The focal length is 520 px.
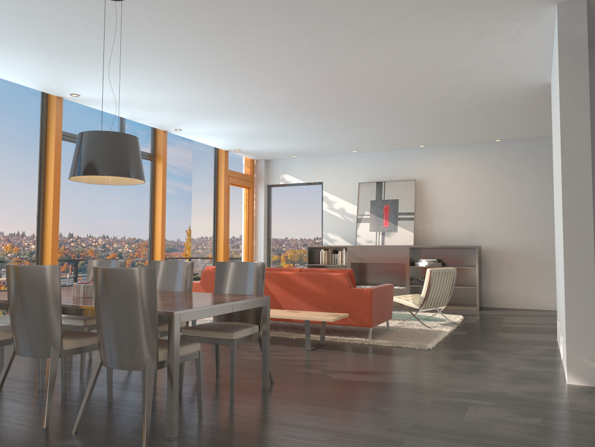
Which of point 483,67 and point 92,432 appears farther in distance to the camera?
point 483,67

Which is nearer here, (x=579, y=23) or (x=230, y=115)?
(x=579, y=23)

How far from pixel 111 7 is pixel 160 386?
3.20m

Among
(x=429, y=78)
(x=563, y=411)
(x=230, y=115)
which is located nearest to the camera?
(x=563, y=411)

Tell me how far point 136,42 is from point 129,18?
55 centimetres

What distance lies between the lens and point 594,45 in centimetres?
514

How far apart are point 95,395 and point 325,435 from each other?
1.82 metres

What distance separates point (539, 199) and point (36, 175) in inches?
331

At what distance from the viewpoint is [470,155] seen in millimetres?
10093

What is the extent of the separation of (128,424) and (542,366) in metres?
3.67

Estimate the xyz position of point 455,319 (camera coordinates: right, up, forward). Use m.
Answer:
(2.39, -1.52, 7.82)

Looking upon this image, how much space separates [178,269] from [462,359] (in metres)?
2.88

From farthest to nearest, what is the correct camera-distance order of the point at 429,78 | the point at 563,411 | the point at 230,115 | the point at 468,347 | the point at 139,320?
the point at 230,115 → the point at 429,78 → the point at 468,347 → the point at 563,411 → the point at 139,320

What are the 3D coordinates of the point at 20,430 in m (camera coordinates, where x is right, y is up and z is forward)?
(-1.63, -1.24, 3.04)

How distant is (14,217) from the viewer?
6.65 metres

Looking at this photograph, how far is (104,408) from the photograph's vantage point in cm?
345

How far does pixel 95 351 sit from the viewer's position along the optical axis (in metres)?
5.37

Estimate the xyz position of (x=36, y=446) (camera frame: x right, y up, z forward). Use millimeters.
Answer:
(-1417, -1230, 2796)

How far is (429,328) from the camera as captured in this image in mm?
6828

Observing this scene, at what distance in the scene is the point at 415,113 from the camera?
7.82 metres

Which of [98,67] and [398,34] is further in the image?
[98,67]

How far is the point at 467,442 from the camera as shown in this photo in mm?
2884

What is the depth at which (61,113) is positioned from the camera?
7110mm
